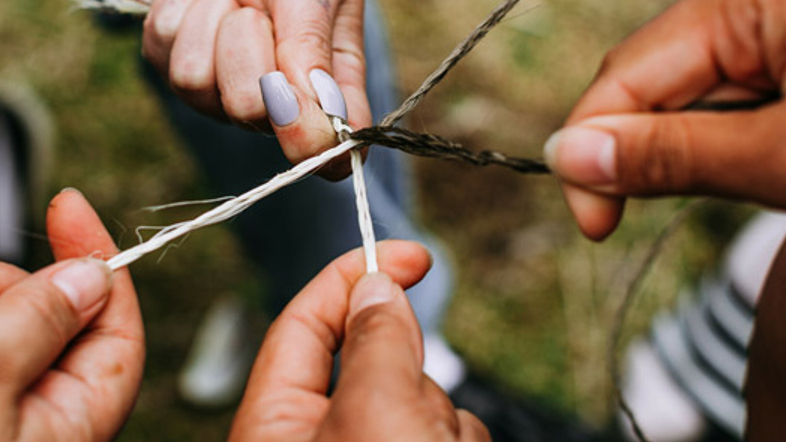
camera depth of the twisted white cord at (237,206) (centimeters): 40
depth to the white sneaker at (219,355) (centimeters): 71
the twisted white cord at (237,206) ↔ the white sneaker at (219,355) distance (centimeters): 33
